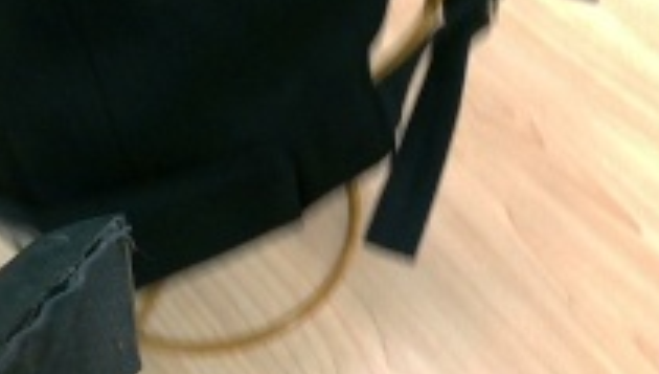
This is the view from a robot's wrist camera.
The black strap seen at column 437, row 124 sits 20 centimeters from the camera.
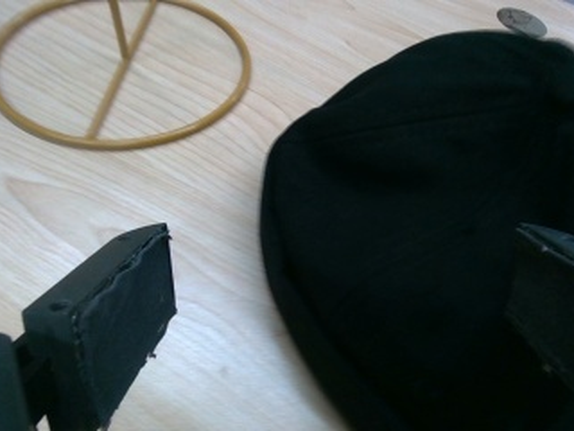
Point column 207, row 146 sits 23 centimeters from the camera.
